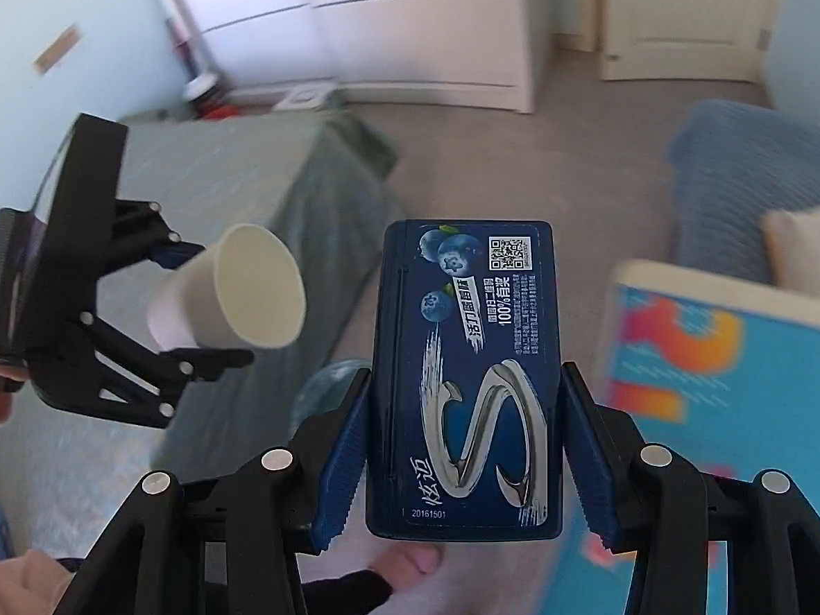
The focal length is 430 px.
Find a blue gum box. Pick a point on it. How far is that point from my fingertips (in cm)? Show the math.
Where the fingertips would meet: pixel (469, 389), depth: about 12.9 cm
Blue gum box: pixel (465, 437), depth: about 10.0 cm
Ahead = object depth - fingertip depth = 10.0 - 12.9 = -2.9 cm
Right of the fingertips: about -0.1 cm
Down from the fingertips: about 0.4 cm
Straight-line distance = sqrt(ahead^2 + right^2 + down^2) = sqrt((-2.9)^2 + (-0.1)^2 + 0.4^2) = 2.9 cm
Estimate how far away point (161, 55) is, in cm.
154.4
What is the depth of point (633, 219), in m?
1.215
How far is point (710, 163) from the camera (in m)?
0.746
